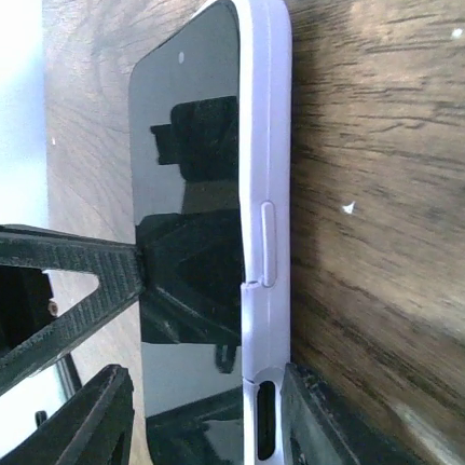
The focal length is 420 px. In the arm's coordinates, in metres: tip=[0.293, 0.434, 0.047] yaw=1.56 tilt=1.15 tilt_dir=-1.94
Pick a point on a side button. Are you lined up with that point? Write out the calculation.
Side button: at (268, 206)
Where the gripper would land if lowered vertically: (233, 384)
Error right in the picture ≈ 0.008 m
Error up in the picture ≈ 0.041 m
Picture right, in the arm's axes = (cos(yaw), sin(yaw)) = (cos(1.56), sin(1.56)) = (0.011, 1.000)
Picture up, in the arm's axes = (-sin(yaw), cos(yaw)) = (-1.000, 0.011)
Move = error right × picture right + error up × picture up = 0.008 × (0.011, 1.000) + 0.041 × (-1.000, 0.011) = (-0.041, 0.008) m
Target = tip + move = (0.293, 0.434) + (-0.041, 0.008) = (0.252, 0.442) m
Length of the move = √((-0.041)² + 0.008²) = 0.042 m
Lined up (within 0.02 m)? 0.042 ≥ 0.02, so no
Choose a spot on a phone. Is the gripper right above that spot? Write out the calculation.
Phone: at (209, 93)
Where the gripper would land if lowered vertically: (233, 384)
Error right in the picture ≈ -0.011 m
Error up in the picture ≈ 0.068 m
Picture right, in the arm's axes = (cos(yaw), sin(yaw)) = (cos(1.56), sin(1.56)) = (0.011, 1.000)
Picture up, in the arm's axes = (-sin(yaw), cos(yaw)) = (-1.000, 0.011)
Move = error right × picture right + error up × picture up = -0.011 × (0.011, 1.000) + 0.068 × (-1.000, 0.011) = (-0.068, -0.010) m
Target = tip + move = (0.293, 0.434) + (-0.068, -0.010) = (0.225, 0.424) m
Length of the move = √((-0.068)² + (-0.010)²) = 0.069 m
Lined up (within 0.02 m)? 0.069 ≥ 0.02, so no
